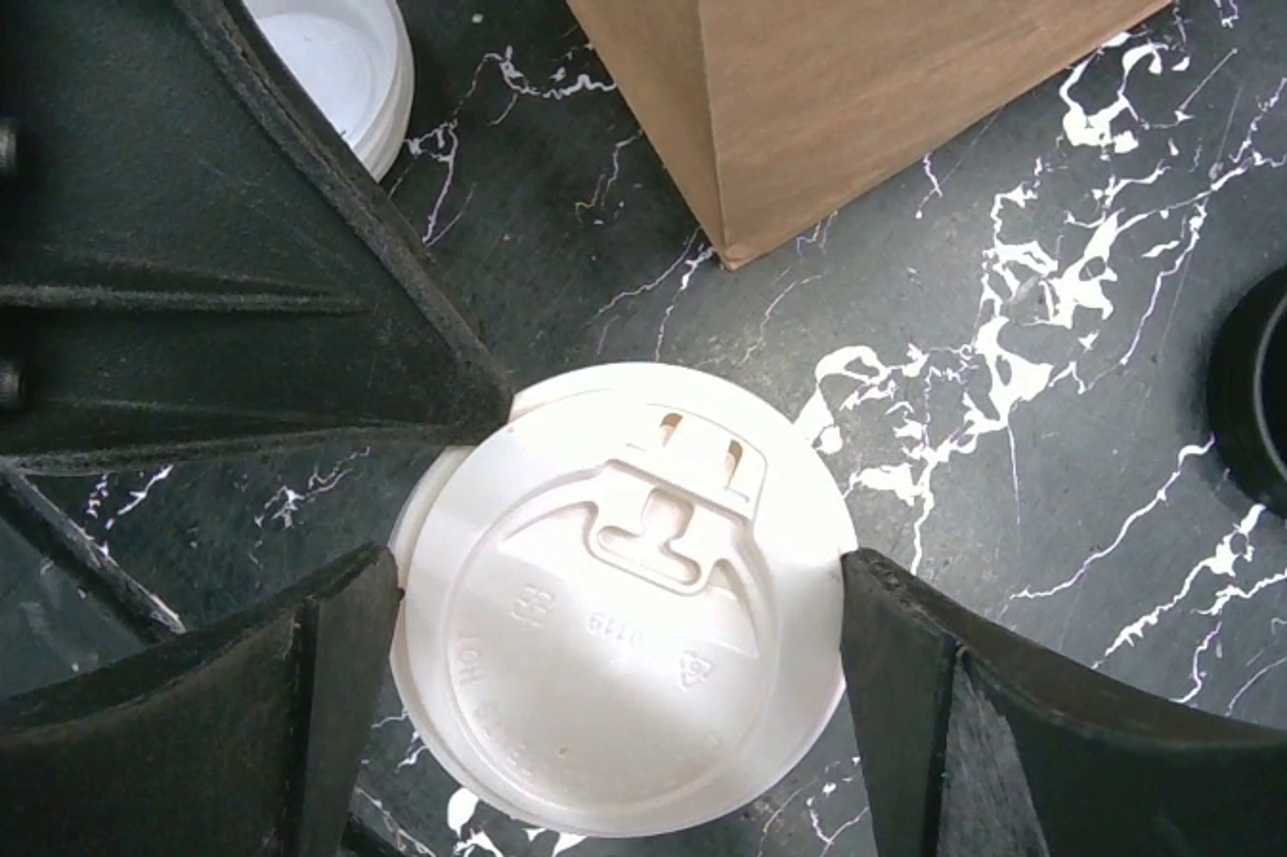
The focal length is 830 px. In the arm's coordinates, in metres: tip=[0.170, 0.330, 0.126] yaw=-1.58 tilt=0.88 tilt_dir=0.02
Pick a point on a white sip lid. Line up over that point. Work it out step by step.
White sip lid: at (618, 544)
Going straight down, the gripper lands at: (613, 565)
Error right in the picture ≈ 0.001 m
Error up in the picture ≈ 0.004 m
Picture right, in the arm's axes = (cos(yaw), sin(yaw)) = (cos(-1.58), sin(-1.58)) = (-0.009, -1.000)
Picture up, in the arm's axes = (-sin(yaw), cos(yaw)) = (1.000, -0.009)
Move = error right × picture right + error up × picture up = 0.001 × (-0.009, -1.000) + 0.004 × (1.000, -0.009) = (0.004, -0.001) m
Target = tip + move = (0.170, 0.330) + (0.004, -0.001) = (0.174, 0.329) m
Length of the move = √(0.004² + (-0.001)²) = 0.004 m
Lined up to begin with (within 0.02 m)? 0.004 < 0.02, so yes
